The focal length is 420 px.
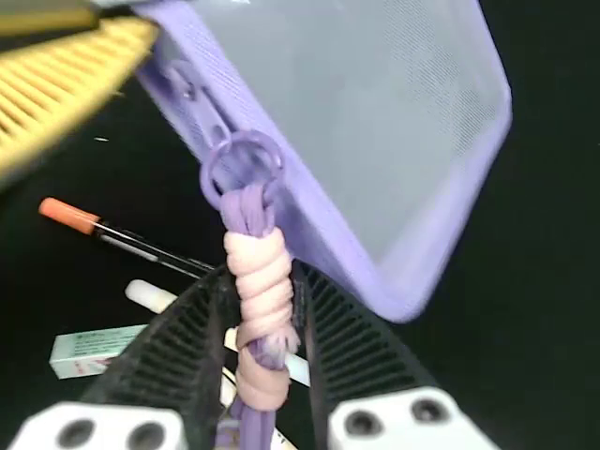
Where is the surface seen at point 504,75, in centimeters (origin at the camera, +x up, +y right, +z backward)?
(9.3, 13.4, -27.2)

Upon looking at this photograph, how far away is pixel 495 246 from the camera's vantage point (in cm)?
27.1

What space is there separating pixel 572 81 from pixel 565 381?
0.20 m

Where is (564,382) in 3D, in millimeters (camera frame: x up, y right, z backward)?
(-106, 177, -278)

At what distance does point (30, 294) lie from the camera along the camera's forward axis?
0.706 feet

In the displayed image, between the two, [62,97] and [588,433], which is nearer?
[62,97]

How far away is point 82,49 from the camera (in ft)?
0.35

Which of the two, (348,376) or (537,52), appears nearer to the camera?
(348,376)

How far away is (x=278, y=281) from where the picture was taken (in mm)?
121

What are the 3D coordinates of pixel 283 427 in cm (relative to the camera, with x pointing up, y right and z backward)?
(-11.7, -0.6, -24.1)

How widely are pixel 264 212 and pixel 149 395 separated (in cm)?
5.5

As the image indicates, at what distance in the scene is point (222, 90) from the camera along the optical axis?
0.13 m

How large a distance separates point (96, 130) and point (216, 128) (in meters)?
0.12

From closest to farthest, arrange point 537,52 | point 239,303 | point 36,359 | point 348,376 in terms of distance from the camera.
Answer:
point 348,376, point 239,303, point 36,359, point 537,52

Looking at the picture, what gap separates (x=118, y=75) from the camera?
11.2 cm

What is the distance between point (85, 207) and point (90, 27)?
0.13m

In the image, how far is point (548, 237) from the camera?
10.93 inches

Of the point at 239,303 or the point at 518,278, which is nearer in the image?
the point at 239,303

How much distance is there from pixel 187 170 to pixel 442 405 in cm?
18.8

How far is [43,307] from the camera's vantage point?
216mm

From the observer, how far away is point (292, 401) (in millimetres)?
242

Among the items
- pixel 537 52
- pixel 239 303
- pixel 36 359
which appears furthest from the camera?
pixel 537 52

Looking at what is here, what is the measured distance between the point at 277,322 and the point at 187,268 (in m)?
0.12
